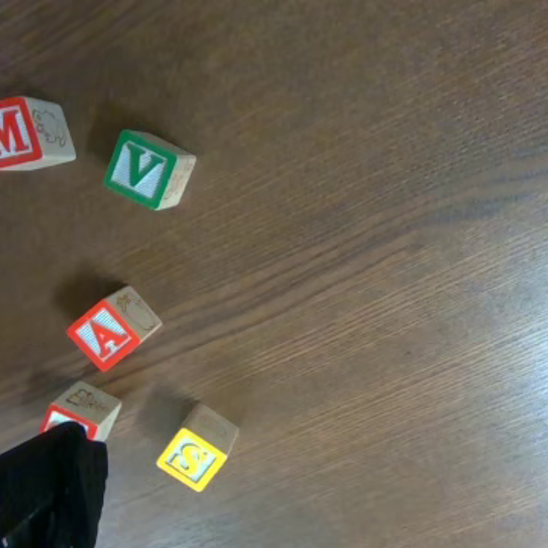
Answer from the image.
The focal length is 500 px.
Turn this picture upside down. Is the cube near (22, 131) then on the right or left of the block near (149, 168)? Format: JSON -> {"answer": "right"}
Moving sideways, through which edge could the cube near (22, 131) leave the frame after the shorter trip: left or right? Format: JSON -> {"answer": "left"}
